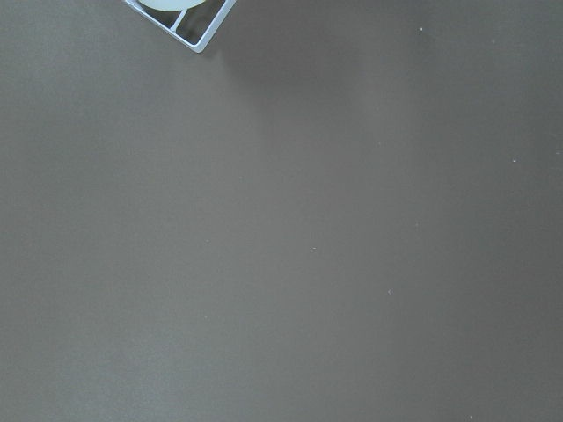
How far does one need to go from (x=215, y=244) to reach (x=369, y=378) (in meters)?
0.176

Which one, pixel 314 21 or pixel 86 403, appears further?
pixel 86 403

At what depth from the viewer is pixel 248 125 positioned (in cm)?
34.9

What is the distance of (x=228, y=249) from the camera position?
35.4 cm

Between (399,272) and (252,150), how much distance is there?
163mm

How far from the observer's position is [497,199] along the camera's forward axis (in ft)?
1.116

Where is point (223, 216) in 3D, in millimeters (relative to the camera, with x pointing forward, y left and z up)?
(353, 51, -3)

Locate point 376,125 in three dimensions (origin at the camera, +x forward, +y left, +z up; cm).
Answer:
(34.3, -8.0, 7.4)

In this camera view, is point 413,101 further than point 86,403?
No

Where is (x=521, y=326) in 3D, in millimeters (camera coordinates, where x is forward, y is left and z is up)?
(344, -202, -95)

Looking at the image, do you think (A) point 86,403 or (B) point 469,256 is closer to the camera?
(B) point 469,256

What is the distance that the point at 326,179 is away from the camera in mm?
347

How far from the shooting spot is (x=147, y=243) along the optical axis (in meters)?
0.358

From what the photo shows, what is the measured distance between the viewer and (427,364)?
350 mm

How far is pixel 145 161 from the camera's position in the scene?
0.355 metres

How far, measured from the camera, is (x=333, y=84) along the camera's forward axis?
1.127ft

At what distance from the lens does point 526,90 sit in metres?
0.335

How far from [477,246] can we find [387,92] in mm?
149

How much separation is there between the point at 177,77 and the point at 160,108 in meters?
0.030

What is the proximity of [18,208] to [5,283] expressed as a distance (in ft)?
0.226

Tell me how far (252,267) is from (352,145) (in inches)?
5.31
